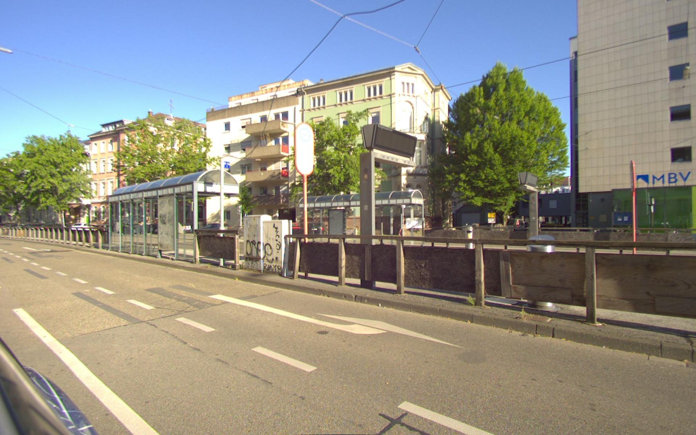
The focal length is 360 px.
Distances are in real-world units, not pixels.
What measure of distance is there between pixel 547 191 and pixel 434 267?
102 ft

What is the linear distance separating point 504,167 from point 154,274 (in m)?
27.8

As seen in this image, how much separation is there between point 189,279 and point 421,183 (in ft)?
93.2

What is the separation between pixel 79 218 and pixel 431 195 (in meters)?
60.6

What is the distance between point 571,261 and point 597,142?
116ft

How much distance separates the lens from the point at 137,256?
14.4 m

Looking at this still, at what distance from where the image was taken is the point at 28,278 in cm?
988

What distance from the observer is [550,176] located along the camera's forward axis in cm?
3180

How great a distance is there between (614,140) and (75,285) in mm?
39306

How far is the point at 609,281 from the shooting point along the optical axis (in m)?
4.52

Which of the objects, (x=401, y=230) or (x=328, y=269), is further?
(x=401, y=230)

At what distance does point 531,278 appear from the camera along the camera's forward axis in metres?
5.08

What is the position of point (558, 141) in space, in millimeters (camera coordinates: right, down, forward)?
(18368, -6181, 30786)

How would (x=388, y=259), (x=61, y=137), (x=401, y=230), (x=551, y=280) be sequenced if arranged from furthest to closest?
(x=61, y=137), (x=401, y=230), (x=388, y=259), (x=551, y=280)

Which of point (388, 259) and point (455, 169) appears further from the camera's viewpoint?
point (455, 169)

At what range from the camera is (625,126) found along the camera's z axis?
31559mm

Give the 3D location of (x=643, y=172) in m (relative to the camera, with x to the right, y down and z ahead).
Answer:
(25.56, -3.59, 30.72)

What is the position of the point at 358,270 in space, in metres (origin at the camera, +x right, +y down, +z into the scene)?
(0.31, 1.05, 7.16)

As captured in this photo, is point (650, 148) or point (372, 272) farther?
point (650, 148)

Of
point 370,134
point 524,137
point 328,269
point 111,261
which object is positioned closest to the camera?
point 370,134

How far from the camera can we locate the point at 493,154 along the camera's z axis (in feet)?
93.5

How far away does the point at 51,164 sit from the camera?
5280 centimetres

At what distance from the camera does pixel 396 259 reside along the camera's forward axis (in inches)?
258
